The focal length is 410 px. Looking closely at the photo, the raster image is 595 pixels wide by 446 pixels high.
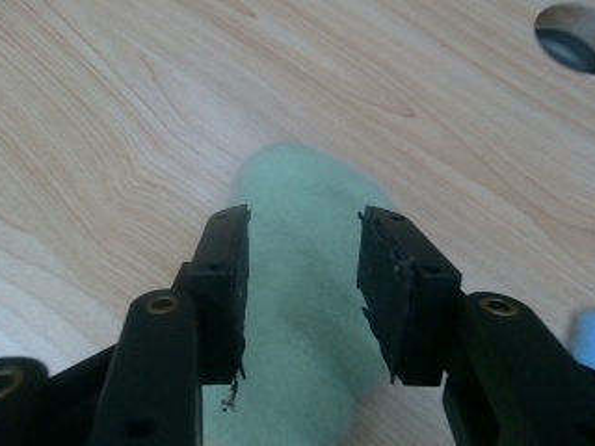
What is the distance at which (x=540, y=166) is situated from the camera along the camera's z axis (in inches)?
7.64

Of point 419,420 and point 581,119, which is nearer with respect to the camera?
point 419,420

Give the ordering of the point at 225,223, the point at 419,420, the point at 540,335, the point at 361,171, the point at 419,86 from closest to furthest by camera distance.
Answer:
the point at 540,335 < the point at 225,223 < the point at 419,420 < the point at 361,171 < the point at 419,86

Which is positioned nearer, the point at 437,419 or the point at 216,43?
the point at 437,419

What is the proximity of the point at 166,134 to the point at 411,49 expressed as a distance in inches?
5.22

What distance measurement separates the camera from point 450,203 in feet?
0.597

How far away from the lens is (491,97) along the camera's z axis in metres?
0.206

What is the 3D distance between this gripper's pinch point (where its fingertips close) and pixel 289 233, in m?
0.056

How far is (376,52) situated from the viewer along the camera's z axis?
0.210 metres

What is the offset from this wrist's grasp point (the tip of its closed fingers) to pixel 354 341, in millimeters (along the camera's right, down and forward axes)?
(20, 34, 29)

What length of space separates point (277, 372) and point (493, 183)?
5.13 inches

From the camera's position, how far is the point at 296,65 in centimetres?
20.1

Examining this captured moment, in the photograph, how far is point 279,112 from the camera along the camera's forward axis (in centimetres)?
19.0

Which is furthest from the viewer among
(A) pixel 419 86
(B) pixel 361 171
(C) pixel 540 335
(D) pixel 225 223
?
(A) pixel 419 86

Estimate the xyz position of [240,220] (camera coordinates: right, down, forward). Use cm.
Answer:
(-1.4, -0.1, 9.7)

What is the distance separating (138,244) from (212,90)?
0.083 m

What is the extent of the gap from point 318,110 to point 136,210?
9.6 centimetres

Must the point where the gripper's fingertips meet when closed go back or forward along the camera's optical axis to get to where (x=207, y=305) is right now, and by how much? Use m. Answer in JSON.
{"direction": "back", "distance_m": 0.039}

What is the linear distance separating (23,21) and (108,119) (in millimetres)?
79

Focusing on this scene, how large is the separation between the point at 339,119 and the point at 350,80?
2.4 cm

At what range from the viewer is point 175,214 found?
16.7cm

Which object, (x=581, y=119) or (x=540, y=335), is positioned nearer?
(x=540, y=335)

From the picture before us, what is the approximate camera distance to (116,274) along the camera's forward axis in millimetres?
155

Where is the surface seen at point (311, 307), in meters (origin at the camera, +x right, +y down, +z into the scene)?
(0.005, 0.031, 0.148)

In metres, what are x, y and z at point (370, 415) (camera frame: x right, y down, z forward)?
(0.026, 0.068, 0.145)

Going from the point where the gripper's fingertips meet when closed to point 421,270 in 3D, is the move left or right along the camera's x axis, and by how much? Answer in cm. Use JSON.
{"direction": "right", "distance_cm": 2.2}

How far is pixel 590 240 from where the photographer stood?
0.599 ft
